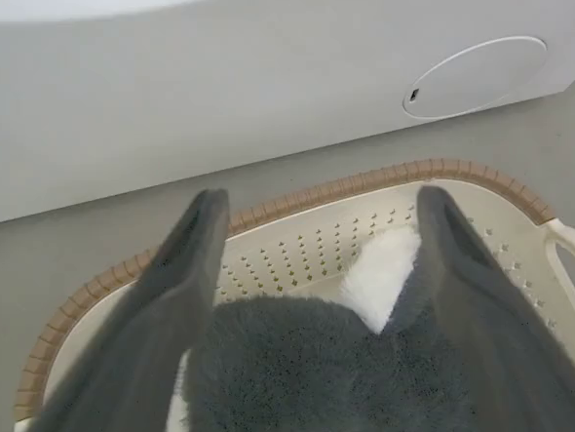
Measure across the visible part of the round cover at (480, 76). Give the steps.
Actual size: about 11.6 cm
Endpoints: (402, 106), (547, 52)
Size in pixels = sqrt((547 - 402)^2 + (106 - 52)^2) = 155 px
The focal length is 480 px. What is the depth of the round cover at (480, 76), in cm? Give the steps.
Depth = focal length * actual size / size in pixels = 480 * 11.6 / 155 = 35.9 cm
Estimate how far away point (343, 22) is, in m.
0.266
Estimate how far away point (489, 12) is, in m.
0.293
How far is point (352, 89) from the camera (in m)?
0.338
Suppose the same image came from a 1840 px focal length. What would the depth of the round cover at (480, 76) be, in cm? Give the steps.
Depth = focal length * actual size / size in pixels = 1840 * 11.6 / 155 = 137.7 cm
